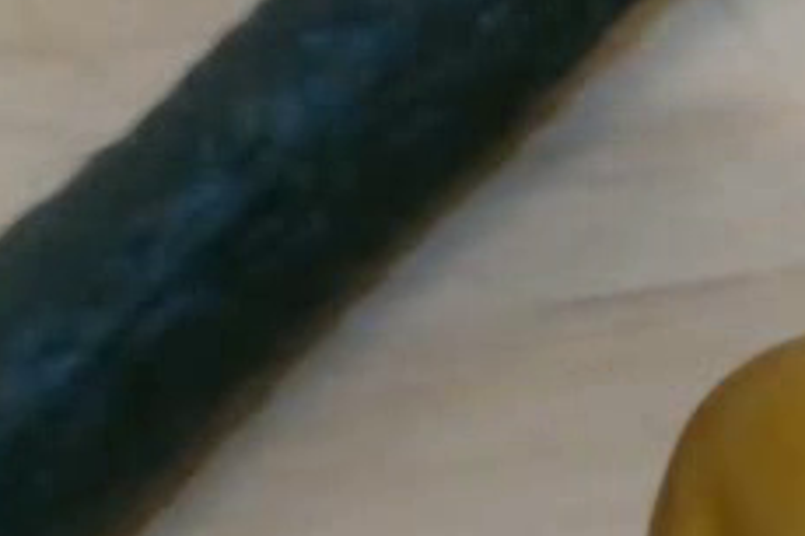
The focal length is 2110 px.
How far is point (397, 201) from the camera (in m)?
0.280
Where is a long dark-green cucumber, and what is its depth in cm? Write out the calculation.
Pixel: (68, 415)
Edges: (3, 235), (195, 439)
Size in the image = √((195 - 3)² + (439 - 235)²) = 280 px
Physical size ≈ 3.5 cm
Depth = focal length · physical size / size in the image = 2110 · 3.5 / 280 = 26.4 cm
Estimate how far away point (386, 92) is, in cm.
27.2
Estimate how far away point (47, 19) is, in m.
0.312
